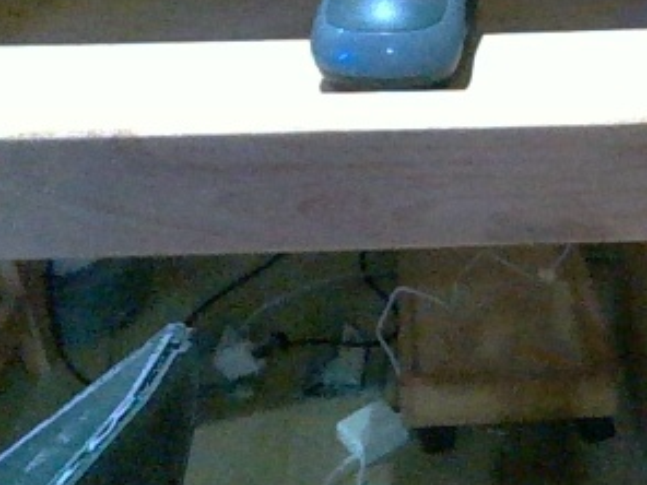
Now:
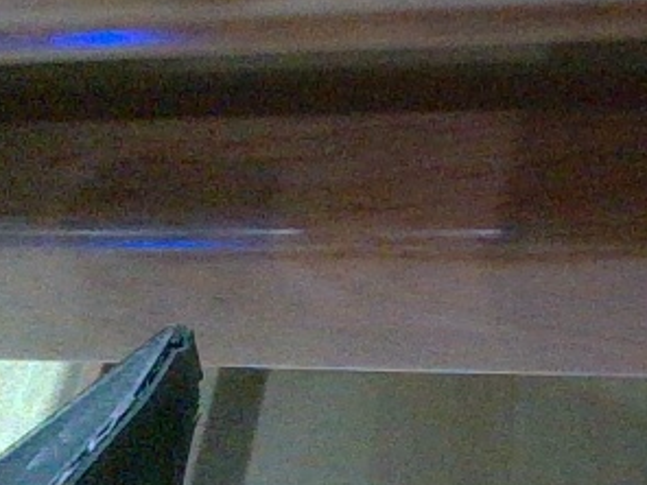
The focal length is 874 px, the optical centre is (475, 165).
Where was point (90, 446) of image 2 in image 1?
on the gripper
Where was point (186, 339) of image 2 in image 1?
on the gripper
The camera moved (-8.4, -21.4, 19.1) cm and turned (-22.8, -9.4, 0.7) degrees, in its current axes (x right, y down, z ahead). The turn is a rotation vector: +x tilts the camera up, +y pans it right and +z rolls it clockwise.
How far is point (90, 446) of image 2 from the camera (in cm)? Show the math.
Same point in image 1: it moves with the camera, so can't triangulate
Depth by eye ≈ 7.7 cm
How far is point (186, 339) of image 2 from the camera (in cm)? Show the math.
Same point in image 1: it moves with the camera, so can't triangulate
Depth by eye ≈ 9.6 cm
